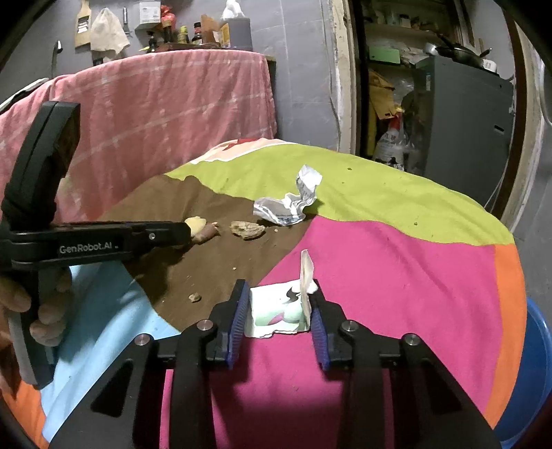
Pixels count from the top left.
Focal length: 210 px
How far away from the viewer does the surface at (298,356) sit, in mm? 91 millimeters.
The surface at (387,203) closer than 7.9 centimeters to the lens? No.
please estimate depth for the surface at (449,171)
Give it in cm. 72.5 centimeters.
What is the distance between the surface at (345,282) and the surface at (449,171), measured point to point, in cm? 104.7 centimeters.
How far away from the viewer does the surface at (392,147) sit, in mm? 1230 millimeters.
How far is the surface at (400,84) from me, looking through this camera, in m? 1.101 meters.
